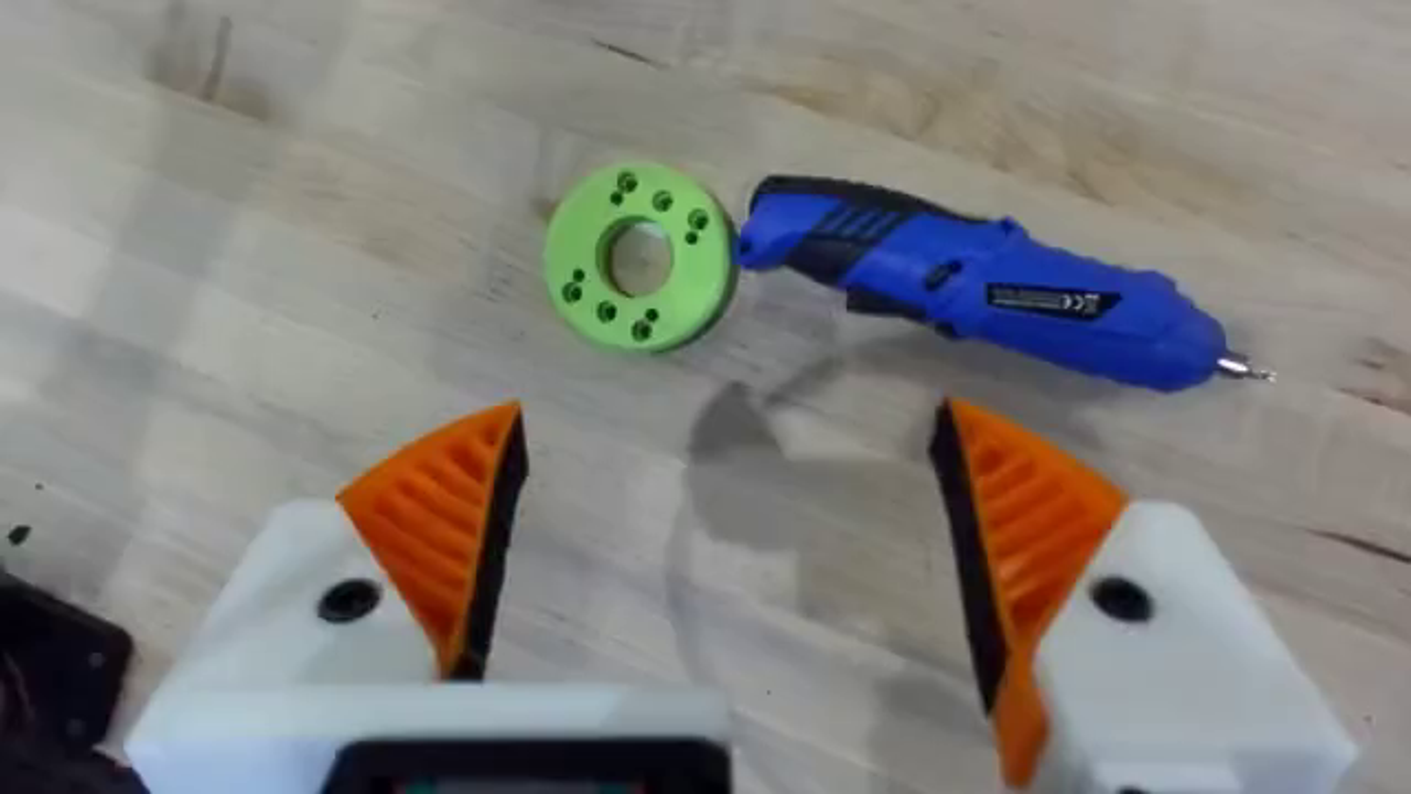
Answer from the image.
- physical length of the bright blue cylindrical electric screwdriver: 19.4 centimetres
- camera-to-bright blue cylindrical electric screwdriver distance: 31.9 centimetres
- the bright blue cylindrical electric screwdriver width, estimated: 4.5 centimetres
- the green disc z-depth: 37.3 centimetres
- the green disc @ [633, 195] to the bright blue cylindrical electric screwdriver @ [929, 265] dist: 14.0 centimetres
